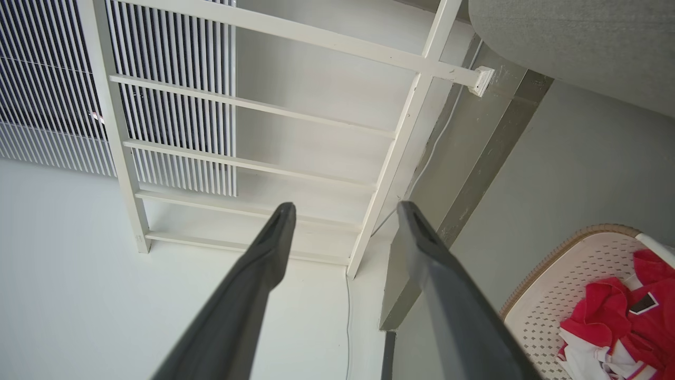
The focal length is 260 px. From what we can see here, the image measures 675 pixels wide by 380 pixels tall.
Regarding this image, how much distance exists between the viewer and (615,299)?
1.131 feet

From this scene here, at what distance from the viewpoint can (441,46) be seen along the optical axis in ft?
2.120

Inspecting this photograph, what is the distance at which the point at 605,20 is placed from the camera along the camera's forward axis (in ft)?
0.567

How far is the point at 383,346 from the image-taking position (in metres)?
1.104

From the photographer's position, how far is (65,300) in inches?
36.33

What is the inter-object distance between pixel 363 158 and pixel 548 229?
2.269 ft

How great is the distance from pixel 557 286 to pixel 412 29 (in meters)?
0.824

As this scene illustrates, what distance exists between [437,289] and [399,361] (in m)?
1.197

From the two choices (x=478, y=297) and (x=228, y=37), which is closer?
(x=478, y=297)

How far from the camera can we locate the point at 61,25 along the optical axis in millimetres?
725

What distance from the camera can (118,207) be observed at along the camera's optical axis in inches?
41.17

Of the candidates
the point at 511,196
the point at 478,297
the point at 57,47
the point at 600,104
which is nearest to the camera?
the point at 478,297

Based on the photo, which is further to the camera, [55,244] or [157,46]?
[55,244]

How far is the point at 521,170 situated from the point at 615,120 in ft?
0.673

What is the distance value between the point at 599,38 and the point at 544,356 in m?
0.470

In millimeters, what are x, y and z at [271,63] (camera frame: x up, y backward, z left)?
(445, -899, 231)

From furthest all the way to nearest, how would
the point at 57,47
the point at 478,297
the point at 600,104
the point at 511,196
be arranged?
the point at 57,47
the point at 511,196
the point at 600,104
the point at 478,297

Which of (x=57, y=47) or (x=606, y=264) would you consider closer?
(x=606, y=264)

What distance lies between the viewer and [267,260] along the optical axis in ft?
0.269

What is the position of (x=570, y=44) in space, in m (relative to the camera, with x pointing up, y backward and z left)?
(0.127, -0.217, -0.203)

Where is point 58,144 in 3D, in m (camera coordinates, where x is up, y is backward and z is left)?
(0.182, -0.978, 1.114)

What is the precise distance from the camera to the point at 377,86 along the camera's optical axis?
0.942 meters

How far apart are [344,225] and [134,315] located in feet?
2.861
